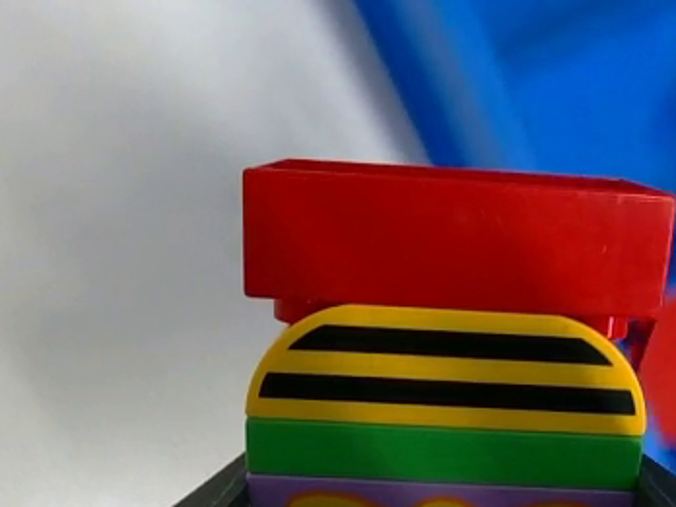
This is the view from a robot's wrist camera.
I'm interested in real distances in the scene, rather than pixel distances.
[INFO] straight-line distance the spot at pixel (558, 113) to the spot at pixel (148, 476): 7.6 in
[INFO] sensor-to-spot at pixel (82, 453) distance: 10.5 in
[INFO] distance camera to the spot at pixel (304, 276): 4.6 in
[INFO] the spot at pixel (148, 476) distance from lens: 10.5 in
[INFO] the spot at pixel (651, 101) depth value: 11.1 in
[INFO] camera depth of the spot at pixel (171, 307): 10.6 in
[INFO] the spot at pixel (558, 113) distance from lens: 11.0 in
